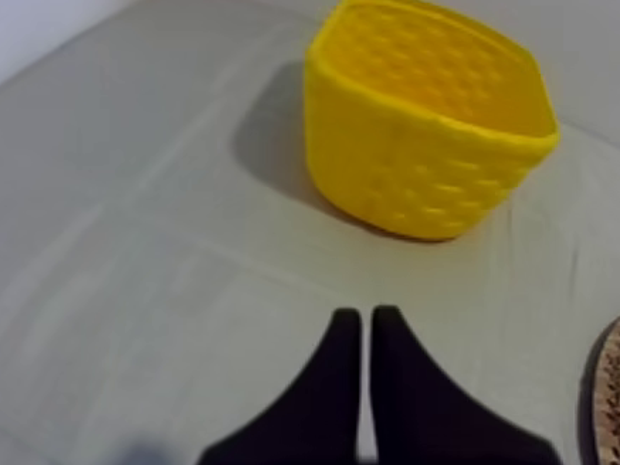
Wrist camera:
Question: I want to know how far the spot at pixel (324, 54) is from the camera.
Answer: 39.2 cm

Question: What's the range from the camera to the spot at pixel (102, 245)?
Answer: 36.5 cm

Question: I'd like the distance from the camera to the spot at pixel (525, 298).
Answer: 41.1 cm

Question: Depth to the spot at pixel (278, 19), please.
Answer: 69.4 cm

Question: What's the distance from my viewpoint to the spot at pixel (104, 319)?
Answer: 32.1 cm

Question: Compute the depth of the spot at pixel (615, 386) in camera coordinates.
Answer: 34.0 cm

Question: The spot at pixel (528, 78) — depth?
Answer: 45.4 cm

